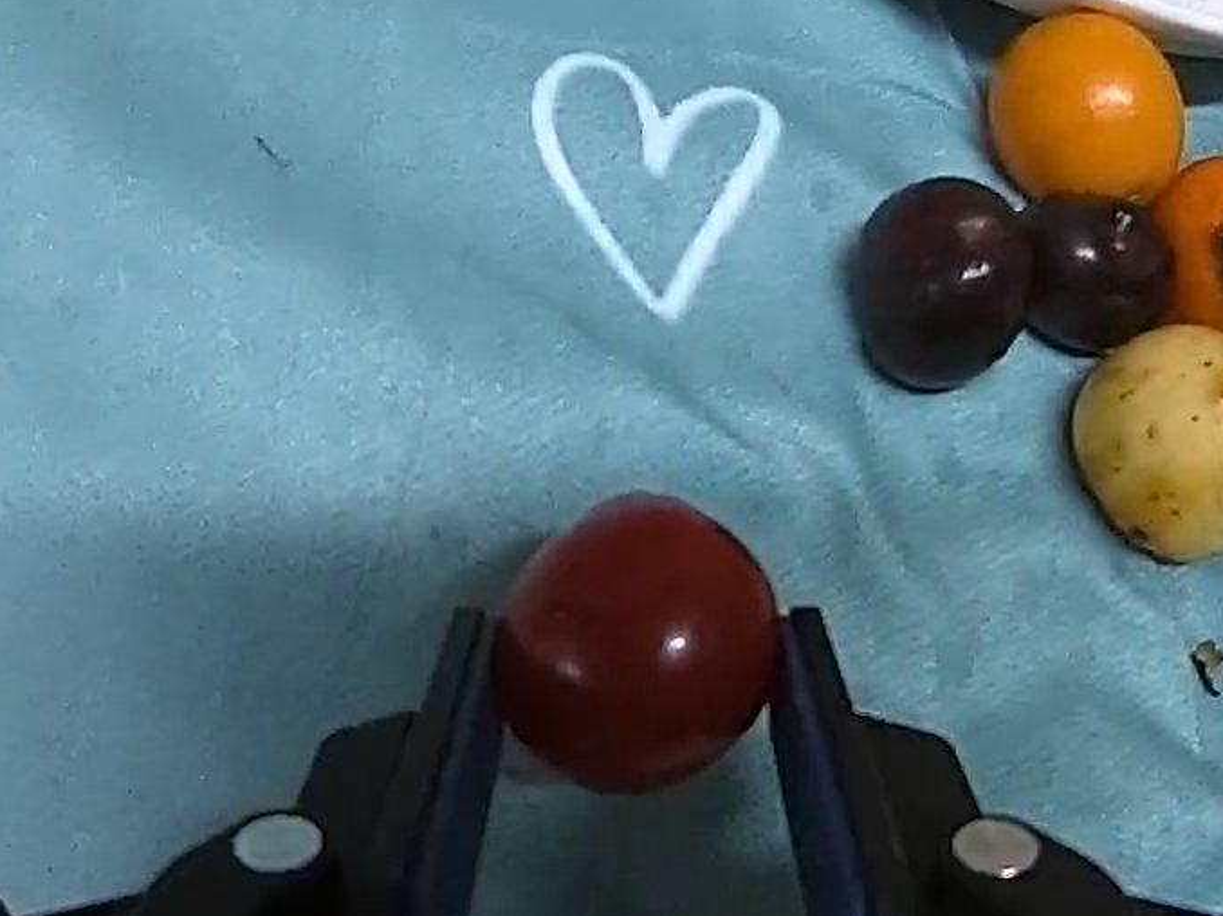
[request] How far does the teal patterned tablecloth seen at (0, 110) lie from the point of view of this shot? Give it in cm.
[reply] Approximately 15.9 centimeters.
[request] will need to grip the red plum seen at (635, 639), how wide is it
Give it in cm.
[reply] Somewhere near 3.2 centimeters.
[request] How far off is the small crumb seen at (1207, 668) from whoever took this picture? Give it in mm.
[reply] I'd estimate 164 millimeters.
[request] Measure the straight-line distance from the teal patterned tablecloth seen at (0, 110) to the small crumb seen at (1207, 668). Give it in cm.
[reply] About 22.2 centimeters, straight-line.
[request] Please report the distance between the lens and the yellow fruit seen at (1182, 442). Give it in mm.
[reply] I'd say 156 millimeters.
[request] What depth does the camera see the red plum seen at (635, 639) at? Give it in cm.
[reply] It's roughly 10.8 centimeters from the lens.
